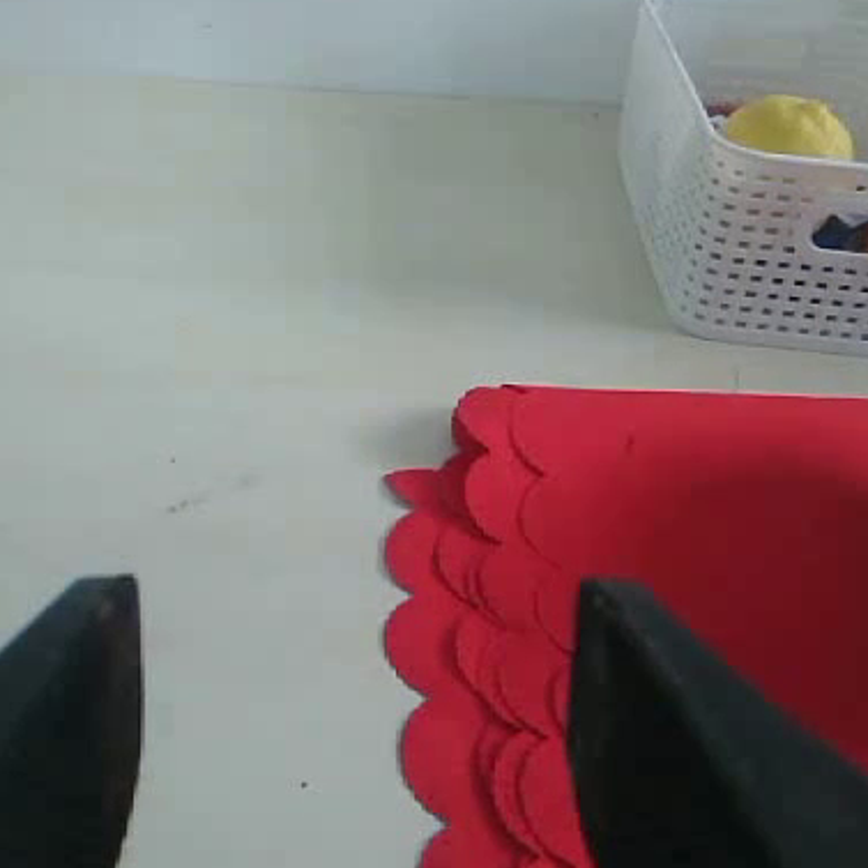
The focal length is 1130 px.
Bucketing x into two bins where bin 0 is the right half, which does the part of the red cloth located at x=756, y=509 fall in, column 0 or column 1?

Column 0

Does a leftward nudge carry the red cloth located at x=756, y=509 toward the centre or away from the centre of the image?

Toward the centre

